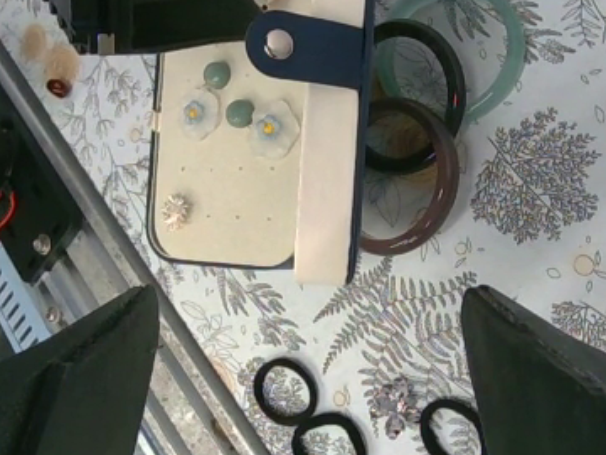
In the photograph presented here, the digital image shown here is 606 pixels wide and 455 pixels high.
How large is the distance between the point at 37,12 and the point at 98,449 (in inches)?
18.55

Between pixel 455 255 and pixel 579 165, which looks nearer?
pixel 579 165

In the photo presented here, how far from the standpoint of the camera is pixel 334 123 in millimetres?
227

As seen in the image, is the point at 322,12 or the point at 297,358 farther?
the point at 297,358

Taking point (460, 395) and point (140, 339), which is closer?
point (140, 339)

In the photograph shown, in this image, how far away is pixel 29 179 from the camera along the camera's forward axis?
0.477m

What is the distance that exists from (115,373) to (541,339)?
0.073 meters

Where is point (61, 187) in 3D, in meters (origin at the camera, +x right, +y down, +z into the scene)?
(-0.171, -0.028, 0.468)

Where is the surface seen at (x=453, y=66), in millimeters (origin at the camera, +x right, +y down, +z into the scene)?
(68, -73, 296)

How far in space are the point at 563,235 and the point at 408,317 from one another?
0.086m

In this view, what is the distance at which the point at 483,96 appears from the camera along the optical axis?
318mm

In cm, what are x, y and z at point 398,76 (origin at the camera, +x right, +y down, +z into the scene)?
(5.0, -7.9, 34.5)

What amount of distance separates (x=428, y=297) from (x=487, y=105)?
0.099 m

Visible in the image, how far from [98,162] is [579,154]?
0.312 m

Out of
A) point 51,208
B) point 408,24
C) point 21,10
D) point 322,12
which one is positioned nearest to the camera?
point 322,12

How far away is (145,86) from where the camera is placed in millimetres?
438

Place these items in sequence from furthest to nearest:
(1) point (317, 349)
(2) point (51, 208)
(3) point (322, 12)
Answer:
1. (2) point (51, 208)
2. (1) point (317, 349)
3. (3) point (322, 12)

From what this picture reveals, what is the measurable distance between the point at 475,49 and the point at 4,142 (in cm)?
34.1

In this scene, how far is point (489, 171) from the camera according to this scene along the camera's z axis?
31.8cm

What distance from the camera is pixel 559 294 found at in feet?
0.981

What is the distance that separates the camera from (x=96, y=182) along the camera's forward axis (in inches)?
18.01

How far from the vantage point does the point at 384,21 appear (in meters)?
0.350

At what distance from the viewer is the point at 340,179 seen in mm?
226
